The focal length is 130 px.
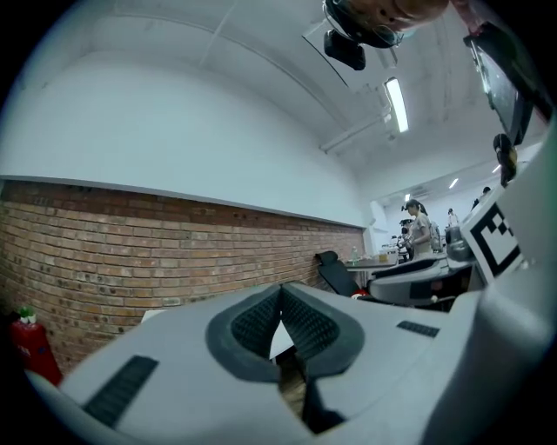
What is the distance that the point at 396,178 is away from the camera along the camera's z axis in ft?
7.99

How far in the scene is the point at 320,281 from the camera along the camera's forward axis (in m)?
1.45

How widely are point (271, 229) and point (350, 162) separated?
299.1cm

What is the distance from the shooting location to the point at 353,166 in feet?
10.02

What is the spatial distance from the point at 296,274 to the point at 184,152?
134.6 centimetres

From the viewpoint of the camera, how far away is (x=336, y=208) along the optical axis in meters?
1.87

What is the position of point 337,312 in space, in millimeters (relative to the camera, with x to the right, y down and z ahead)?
(33, 52, 63)

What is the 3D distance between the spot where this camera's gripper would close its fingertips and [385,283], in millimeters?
121

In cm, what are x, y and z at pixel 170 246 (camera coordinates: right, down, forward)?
(-65.1, 14.6, 64.7)

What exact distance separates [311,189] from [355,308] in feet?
5.08

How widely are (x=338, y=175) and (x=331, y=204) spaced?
90.6cm

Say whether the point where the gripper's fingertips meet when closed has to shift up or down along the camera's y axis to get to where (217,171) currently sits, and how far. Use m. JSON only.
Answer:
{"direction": "up", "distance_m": 0.395}

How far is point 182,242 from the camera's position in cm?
69.8

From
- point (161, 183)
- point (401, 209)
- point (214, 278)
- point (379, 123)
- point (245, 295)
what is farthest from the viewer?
point (401, 209)

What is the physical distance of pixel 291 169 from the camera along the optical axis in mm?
1348

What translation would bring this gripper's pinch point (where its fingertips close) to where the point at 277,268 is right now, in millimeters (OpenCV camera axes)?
(-26, 357, 996)

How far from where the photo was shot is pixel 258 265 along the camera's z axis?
1004mm

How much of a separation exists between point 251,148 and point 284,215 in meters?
0.70

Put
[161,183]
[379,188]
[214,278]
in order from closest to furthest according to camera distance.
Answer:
1. [161,183]
2. [214,278]
3. [379,188]

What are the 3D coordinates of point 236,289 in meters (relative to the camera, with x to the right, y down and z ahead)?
(-0.302, 0.478, 0.841)

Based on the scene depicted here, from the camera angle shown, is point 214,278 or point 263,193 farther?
point 263,193

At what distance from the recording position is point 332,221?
1.72 m

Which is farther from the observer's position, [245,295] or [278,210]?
[278,210]

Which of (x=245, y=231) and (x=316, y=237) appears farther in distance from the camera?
(x=316, y=237)

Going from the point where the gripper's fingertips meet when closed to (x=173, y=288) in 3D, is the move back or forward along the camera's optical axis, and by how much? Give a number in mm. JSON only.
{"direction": "forward", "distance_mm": 489}

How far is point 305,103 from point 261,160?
1.39 metres

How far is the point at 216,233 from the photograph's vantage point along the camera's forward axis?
2.797ft
